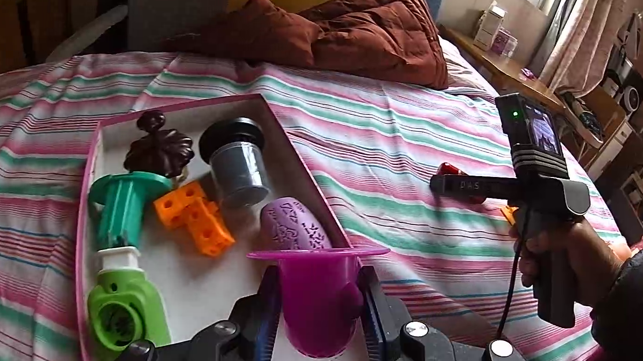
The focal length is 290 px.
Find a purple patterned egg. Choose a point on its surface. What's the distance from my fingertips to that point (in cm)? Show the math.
Where the fingertips would meet: at (317, 273), depth ≈ 13.1 cm
Purple patterned egg: at (288, 224), depth ≈ 19.9 cm
Ahead = object depth − fingertip depth = 19.9 − 13.1 = 6.8 cm
Right of the fingertips ≈ -2.1 cm
Down from the fingertips ≈ -1.6 cm
Straight-line distance = √(ahead² + right² + down²) = √(6.8² + (-2.1)² + (-1.6)²) = 7.3 cm
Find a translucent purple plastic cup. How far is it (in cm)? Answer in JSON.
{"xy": [321, 298], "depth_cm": 10.0}
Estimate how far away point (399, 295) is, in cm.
20.4
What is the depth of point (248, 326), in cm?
7.8
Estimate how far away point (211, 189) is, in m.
0.237
